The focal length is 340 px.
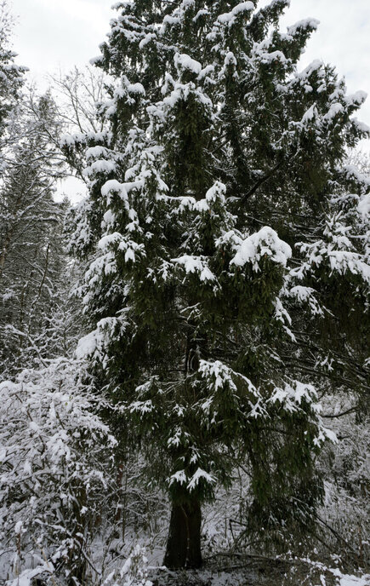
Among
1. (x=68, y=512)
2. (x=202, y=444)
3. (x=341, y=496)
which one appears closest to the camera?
(x=68, y=512)

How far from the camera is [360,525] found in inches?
265

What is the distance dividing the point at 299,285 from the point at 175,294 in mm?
1975

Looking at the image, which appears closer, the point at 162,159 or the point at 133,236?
the point at 133,236

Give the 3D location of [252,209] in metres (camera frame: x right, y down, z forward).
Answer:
(1.34, -1.68, 6.71)

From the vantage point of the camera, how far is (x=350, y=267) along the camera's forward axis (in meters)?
4.24

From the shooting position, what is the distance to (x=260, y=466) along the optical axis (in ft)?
14.7

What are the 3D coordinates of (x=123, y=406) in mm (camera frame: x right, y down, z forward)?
(-876, 1625, 4805)

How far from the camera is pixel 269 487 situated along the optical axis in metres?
4.36

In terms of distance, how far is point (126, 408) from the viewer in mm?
4762

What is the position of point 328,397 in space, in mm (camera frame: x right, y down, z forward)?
(5040, 3653, 11773)

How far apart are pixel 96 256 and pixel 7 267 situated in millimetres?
9244

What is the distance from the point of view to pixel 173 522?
5.61 meters

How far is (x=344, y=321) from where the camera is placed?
16.2 ft

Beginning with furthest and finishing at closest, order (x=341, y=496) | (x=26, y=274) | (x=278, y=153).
(x=26, y=274), (x=341, y=496), (x=278, y=153)

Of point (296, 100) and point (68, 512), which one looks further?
point (296, 100)

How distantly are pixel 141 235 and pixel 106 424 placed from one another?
319 centimetres

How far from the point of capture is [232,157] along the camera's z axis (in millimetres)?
6633

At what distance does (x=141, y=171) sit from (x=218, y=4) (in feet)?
14.9

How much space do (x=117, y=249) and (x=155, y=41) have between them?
4.68m

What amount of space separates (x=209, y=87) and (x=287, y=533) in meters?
7.56

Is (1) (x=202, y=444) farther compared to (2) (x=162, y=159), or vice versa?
(2) (x=162, y=159)

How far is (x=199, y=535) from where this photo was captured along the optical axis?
223 inches
